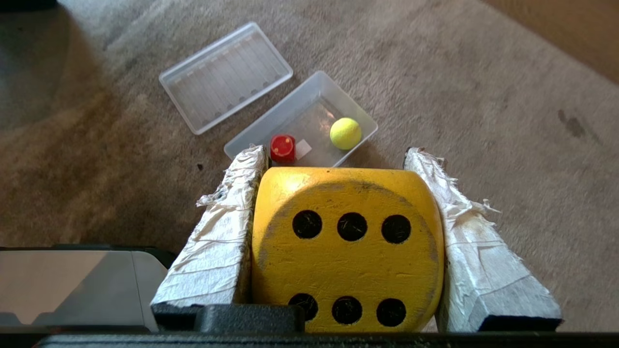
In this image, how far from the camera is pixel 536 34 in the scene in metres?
0.771

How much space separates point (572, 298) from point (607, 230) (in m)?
0.169

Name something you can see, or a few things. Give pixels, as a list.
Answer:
- yellow die [346,249]

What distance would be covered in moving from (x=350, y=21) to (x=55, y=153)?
77.1cm

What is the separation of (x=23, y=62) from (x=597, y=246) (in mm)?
1398

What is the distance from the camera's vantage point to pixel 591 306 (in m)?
0.626

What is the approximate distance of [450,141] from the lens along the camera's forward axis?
70.1cm

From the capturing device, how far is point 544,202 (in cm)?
67.1

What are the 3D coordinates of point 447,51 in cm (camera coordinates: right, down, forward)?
(34.0, -30.8, 75.9)

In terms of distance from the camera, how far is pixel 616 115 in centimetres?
71.9

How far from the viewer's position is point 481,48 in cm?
76.1

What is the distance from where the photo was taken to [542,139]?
0.703 metres

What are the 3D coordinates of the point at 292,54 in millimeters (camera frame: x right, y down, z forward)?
(-42, -300, 761)

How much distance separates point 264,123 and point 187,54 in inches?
11.46

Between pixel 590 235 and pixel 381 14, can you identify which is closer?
pixel 590 235

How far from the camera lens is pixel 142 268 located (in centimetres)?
40.0
